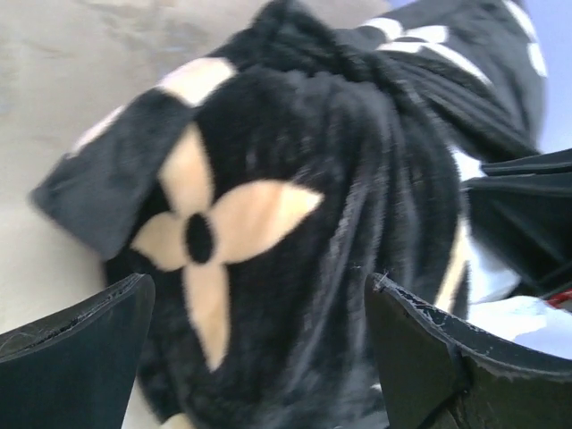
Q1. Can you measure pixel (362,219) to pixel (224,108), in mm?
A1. 93 mm

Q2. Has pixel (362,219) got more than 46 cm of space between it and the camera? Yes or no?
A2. no

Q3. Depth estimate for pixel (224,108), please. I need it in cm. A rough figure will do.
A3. 21 cm

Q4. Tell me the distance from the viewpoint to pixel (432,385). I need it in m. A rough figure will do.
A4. 0.08 m

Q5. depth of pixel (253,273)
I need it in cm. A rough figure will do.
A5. 21 cm

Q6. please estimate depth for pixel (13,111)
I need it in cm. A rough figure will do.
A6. 30 cm

